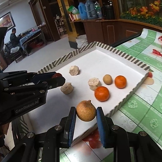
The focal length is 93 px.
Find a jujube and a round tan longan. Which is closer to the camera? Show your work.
Jujube: pixel (56, 75), depth ≈ 18.3 cm
Round tan longan: pixel (86, 110), depth ≈ 10.9 cm
Compare the depths: 10.9 < 18.3
Answer: round tan longan
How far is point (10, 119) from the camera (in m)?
0.077
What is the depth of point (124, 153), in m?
0.045
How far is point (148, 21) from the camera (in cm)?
75.2
